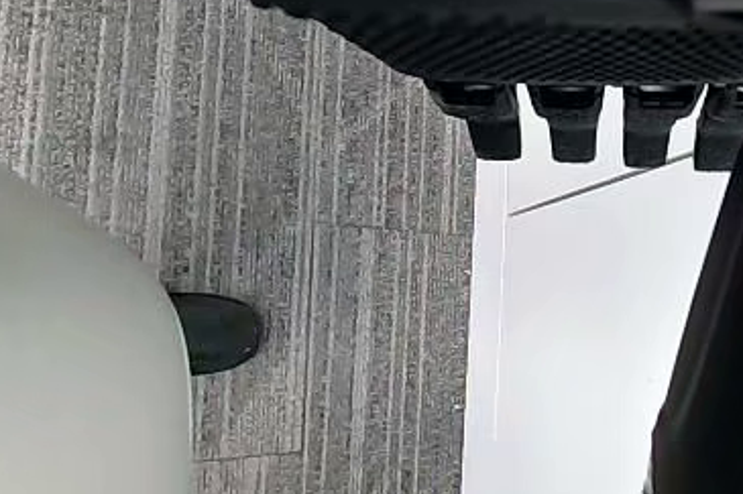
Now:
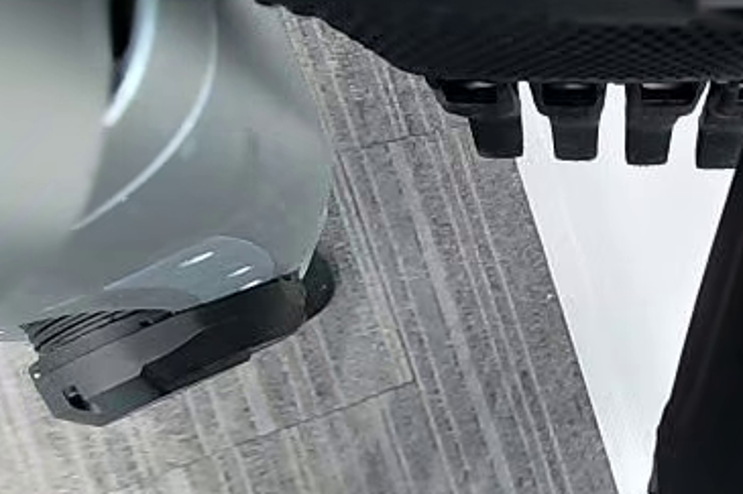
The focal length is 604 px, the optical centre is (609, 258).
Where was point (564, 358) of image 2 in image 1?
[449, 469]
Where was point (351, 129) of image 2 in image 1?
[334, 205]
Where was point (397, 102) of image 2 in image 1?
[385, 196]
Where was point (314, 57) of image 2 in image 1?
[325, 134]
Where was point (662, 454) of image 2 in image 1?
on the gripper
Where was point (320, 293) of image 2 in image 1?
[245, 345]
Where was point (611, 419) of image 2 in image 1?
out of view
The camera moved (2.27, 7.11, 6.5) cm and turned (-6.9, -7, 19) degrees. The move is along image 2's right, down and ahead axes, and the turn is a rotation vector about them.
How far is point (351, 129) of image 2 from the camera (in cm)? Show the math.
Match in image 1: (334, 205)
Lens distortion: small
Corrected for the turn = (334, 205) rotated by (6.9, 7, -19) degrees = (402, 214)
Parallax in y = 214 - 129 = 85 px
Pixels from centre = 214 - 258 = -44 px
Depth = (focal length × move down - pixels from centre × move ahead) / parallax = (604 × 7.11 - (-44) × 6.5) / 85 = (4294.44 - (-286)) / 85 = 4580.44 / 85 = 53.9 cm
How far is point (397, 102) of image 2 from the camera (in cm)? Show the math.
Match in image 1: (385, 196)
Lens distortion: small
Corrected for the turn = (385, 196) rotated by (6.9, 7, -19) degrees = (443, 189)
Parallax in y = 189 - 102 = 87 px
Pixels from centre = 189 - 258 = -69 px
Depth = (focal length × move down - pixels from centre × move ahead) / parallax = (604 × 7.11 - (-69) × 6.5) / 87 = (4294.44 - (-448.5)) / 87 = 4742.94 / 87 = 54.5 cm
